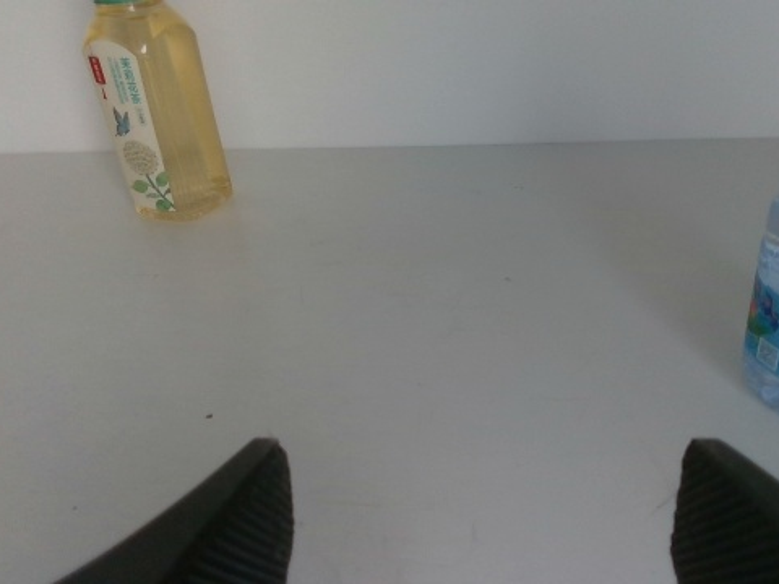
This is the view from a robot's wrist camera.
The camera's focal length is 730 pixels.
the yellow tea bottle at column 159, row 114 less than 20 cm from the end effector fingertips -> no
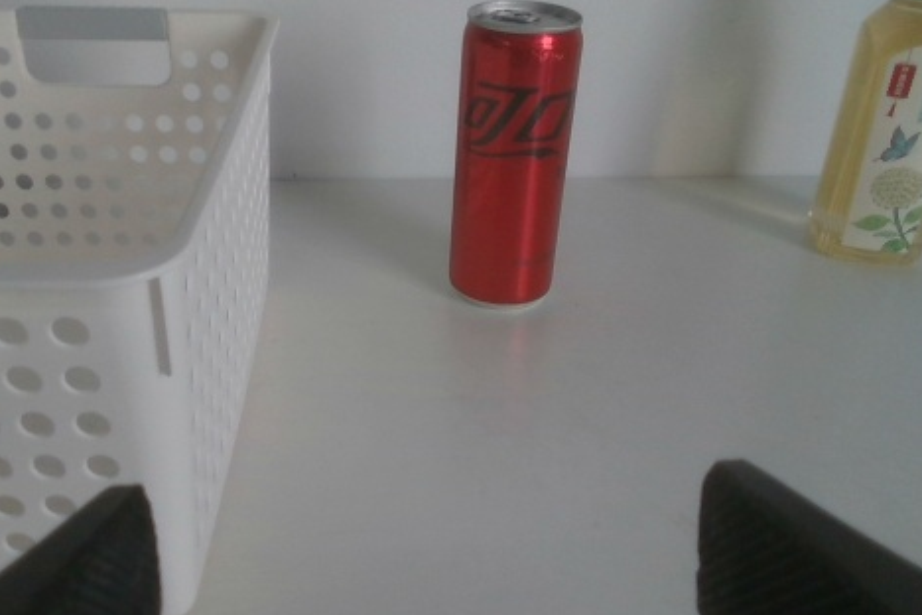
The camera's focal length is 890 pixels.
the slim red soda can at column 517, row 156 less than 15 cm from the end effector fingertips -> no
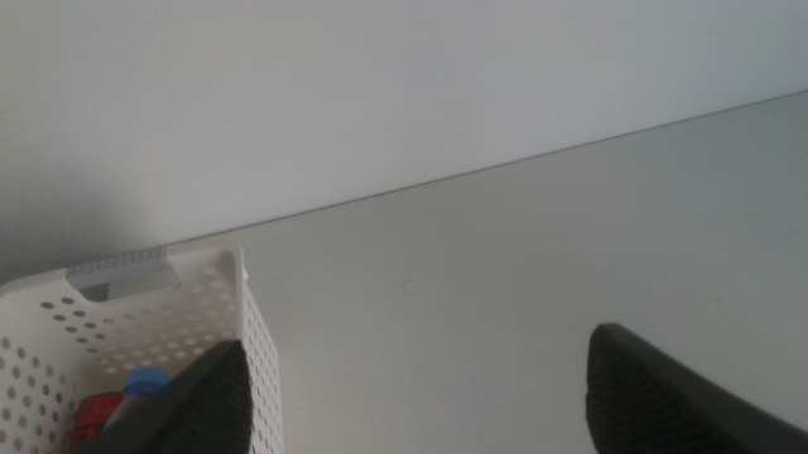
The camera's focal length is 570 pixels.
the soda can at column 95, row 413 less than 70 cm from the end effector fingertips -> yes
